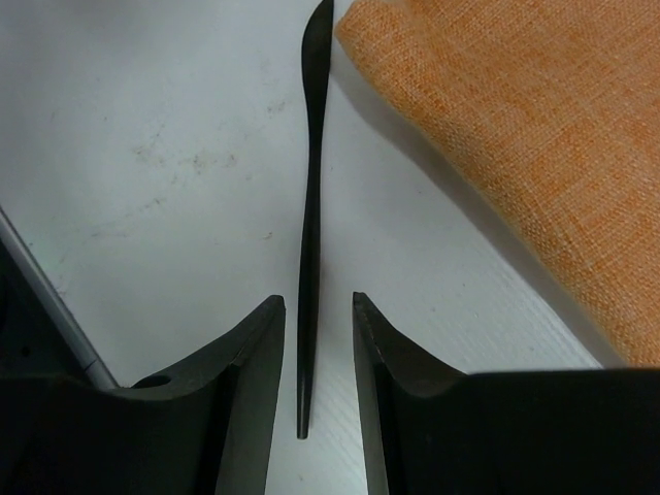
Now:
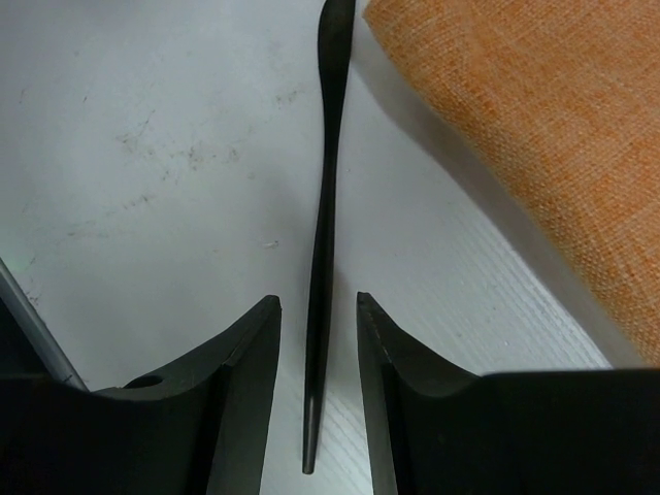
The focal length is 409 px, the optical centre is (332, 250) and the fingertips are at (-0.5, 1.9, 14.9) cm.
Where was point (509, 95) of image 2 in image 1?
[457, 93]
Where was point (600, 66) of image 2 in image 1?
[538, 66]
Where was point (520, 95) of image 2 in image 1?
[466, 93]
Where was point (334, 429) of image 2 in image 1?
[325, 400]
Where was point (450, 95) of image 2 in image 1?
[406, 96]
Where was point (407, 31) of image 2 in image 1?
[369, 45]
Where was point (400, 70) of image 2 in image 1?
[366, 78]
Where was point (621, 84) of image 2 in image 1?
[556, 79]
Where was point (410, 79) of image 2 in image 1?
[375, 85]
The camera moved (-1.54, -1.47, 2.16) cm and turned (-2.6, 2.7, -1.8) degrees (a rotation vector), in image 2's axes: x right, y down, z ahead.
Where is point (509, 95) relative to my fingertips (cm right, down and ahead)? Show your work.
Match in image 1: (457, 93)
Lens distortion: small
Corrected for the turn = (457, 93) rotated by (2.6, -2.7, 1.8) degrees = (443, 77)
Disparity in x = 443 - 509 = -66 px
Pixels from centre = 443 - 332 = 111 px
Depth = (focal length * move right - pixels from centre * move ahead) / disparity = (409 * (-1.54) - 111 * 2.16) / (-66) = (-629.86 - 239.76) / (-66) = -869.62 / (-66) = 13.2 cm
Right of the camera = (x - centre x) * depth / focal length = (509 - 332) * 13.2 / 409 = 5.7 cm
Down from the camera = (y - centre y) * depth / focal length = (95 - 250) * 13.2 / 409 = -5.0 cm
From the fingertips = (right, down, depth) - fingertips = (5.7, -5.0, 13.2) - (-0.5, 1.9, 14.9) = (6.2, -6.9, -1.7) cm
Between the fingers? no
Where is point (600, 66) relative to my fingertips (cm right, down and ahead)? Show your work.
Match in image 1: (538, 66)
Lens distortion: small
Corrected for the turn = (538, 66) rotated by (2.6, -2.7, 1.8) degrees = (524, 54)
Disparity in x = 524 - 600 = -76 px
Pixels from centre = 524 - 332 = 192 px
Depth = (focal length * move right - pixels from centre * move ahead) / disparity = (409 * (-1.54) - 192 * 2.16) / (-76) = (-629.86 - 414.72) / (-76) = -1044.58 / (-76) = 13.7 cm
Right of the camera ~ 9.1 cm
Down from the camera ~ -6.3 cm
From the fingertips = (right, down, depth) - fingertips = (9.1, -6.3, 13.7) - (-0.5, 1.9, 14.9) = (9.6, -8.2, -1.2) cm
Between the fingers? no
